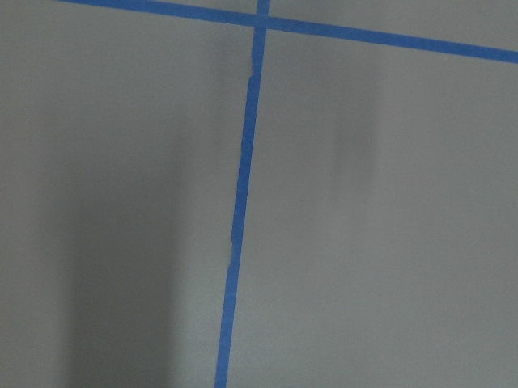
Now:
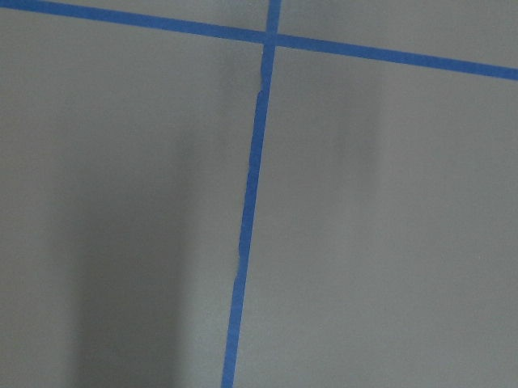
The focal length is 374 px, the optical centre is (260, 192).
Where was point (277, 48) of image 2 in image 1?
[268, 31]
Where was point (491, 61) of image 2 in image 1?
[487, 43]
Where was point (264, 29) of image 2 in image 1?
[254, 11]
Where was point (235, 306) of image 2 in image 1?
[228, 294]
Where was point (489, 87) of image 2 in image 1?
[484, 70]
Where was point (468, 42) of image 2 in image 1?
[463, 24]
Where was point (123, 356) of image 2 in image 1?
[116, 346]
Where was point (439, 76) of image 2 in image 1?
[434, 59]
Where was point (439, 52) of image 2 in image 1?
[433, 35]
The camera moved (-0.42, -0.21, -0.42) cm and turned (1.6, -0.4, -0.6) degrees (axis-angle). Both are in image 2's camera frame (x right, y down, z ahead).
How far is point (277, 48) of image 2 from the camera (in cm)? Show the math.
Same point in image 1: (268, 31)
Lens distortion: small
With the camera's turn undone = (268, 31) rotated by (-1.6, 0.4, 0.6) degrees = (272, 43)
Parallax in x = 272 - 277 = -5 px, too small to triangulate
Depth ≈ 31.4 cm
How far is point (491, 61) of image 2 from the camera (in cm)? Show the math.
Same point in image 1: (487, 43)
Lens distortion: small
With the camera's turn undone = (487, 43) rotated by (-1.6, 0.4, 0.6) degrees = (490, 57)
Parallax in y = 57 - 61 = -4 px, too small to triangulate
Depth ≈ 32.5 cm
